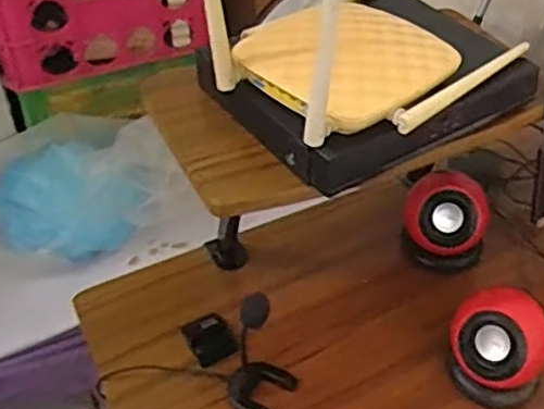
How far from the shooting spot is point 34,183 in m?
1.105

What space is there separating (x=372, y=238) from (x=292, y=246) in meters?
0.100

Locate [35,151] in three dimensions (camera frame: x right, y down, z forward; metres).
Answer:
(-0.347, -0.082, 1.153)

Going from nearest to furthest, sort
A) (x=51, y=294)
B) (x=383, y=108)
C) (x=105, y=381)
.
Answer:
(x=383, y=108), (x=105, y=381), (x=51, y=294)

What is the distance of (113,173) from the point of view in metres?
1.060

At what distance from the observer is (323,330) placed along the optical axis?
0.805 metres

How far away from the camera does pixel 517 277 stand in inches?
32.93

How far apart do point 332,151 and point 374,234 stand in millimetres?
337

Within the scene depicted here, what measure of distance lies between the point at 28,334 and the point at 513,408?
64.3 centimetres

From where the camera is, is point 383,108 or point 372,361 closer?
point 383,108

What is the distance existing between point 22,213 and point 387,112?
0.690 m

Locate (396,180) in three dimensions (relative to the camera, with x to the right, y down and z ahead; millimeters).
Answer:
(169, -33, 958)

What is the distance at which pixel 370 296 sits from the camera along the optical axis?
2.760 ft

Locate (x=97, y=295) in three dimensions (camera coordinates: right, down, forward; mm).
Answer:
(-186, 98, 847)

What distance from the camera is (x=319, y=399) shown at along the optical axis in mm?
745

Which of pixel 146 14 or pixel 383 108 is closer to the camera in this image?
pixel 383 108

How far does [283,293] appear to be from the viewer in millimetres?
843

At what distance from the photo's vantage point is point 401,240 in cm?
89.3

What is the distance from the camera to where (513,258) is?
85.8 cm

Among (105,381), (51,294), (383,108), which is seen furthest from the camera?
(51,294)

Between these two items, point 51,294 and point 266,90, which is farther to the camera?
point 51,294

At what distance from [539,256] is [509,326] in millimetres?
215

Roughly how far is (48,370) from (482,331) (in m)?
0.670
